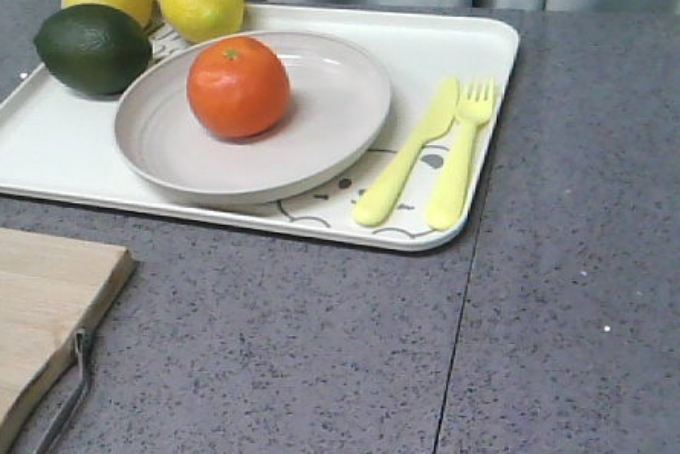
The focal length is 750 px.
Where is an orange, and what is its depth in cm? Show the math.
Pixel: (237, 78)
Edge pixels: (189, 103), (285, 71)
Apparent span = √((285 − 189)² + (103 − 71)²) = 101 px
Physical span ≈ 6.9 cm
Distance from the camera = focal length × physical span / apparent span = 750 × 6.9 / 101 = 51.2 cm
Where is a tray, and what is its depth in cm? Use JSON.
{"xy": [46, 144], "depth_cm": 56.8}
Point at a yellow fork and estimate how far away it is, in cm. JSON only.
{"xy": [443, 210], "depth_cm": 46.7}
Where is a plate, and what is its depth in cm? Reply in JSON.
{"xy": [338, 86], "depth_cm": 58.2}
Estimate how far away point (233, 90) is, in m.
0.504
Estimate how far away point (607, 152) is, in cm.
50.4
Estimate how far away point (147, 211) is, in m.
0.497
